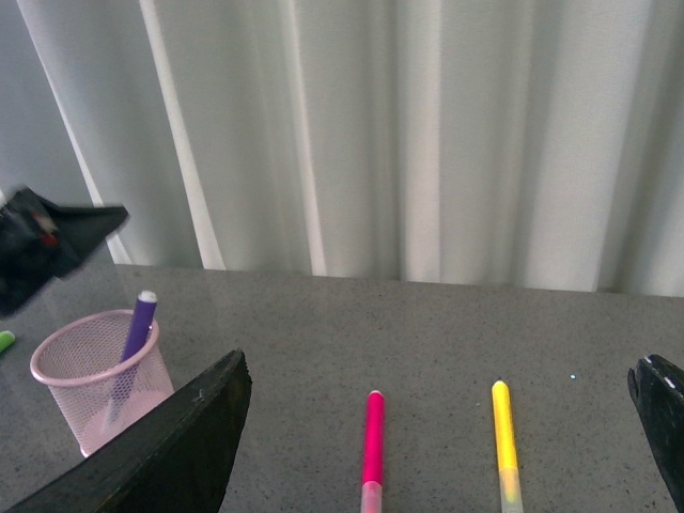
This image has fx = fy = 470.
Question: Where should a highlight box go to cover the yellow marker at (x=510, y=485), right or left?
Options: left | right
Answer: right

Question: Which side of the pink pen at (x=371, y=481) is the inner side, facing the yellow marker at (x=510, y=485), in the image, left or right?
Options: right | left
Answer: right

